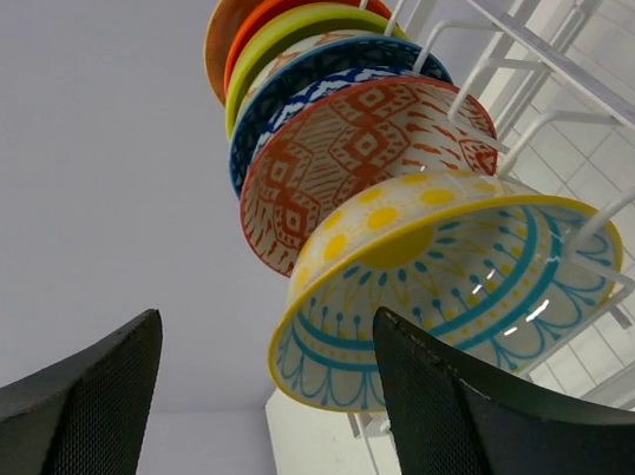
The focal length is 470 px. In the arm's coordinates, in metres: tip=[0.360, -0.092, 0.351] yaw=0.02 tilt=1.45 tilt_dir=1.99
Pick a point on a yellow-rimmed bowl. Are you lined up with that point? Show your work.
Yellow-rimmed bowl: pixel (453, 250)
Spot straight below the gripper: (538, 321)
Error right in the image ≈ -0.014 m
Error up in the image ≈ 0.031 m
Image right, in the arm's axes = (cos(yaw), sin(yaw)) = (cos(0.02), sin(0.02)) = (1.000, 0.020)
Image up, in the arm's axes = (-sin(yaw), cos(yaw)) = (-0.020, 1.000)
Move = error right · image right + error up · image up = -0.014 · (1.000, 0.020) + 0.031 · (-0.020, 1.000) = (-0.015, 0.031) m
Target = tip + move = (0.360, -0.092) + (-0.015, 0.031) = (0.345, -0.061) m
Distance to move = √((-0.015)² + 0.031²) = 0.034 m
Lined up (within 0.02 m)? 0.034 ≥ 0.02, so no
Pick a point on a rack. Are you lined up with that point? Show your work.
Rack: pixel (521, 80)
Spot straight below the gripper: (538, 321)
Error right in the image ≈ -0.135 m
Error up in the image ≈ 0.247 m
Image right, in the arm's axes = (cos(yaw), sin(yaw)) = (cos(0.02), sin(0.02)) = (1.000, 0.020)
Image up, in the arm's axes = (-sin(yaw), cos(yaw)) = (-0.020, 1.000)
Move = error right · image right + error up · image up = -0.135 · (1.000, 0.020) + 0.247 · (-0.020, 1.000) = (-0.140, 0.244) m
Target = tip + move = (0.360, -0.092) + (-0.140, 0.244) = (0.220, 0.152) m
Distance to move = √((-0.140)² + 0.244²) = 0.281 m
Lined up (within 0.02 m)? 0.281 ≥ 0.02, so no
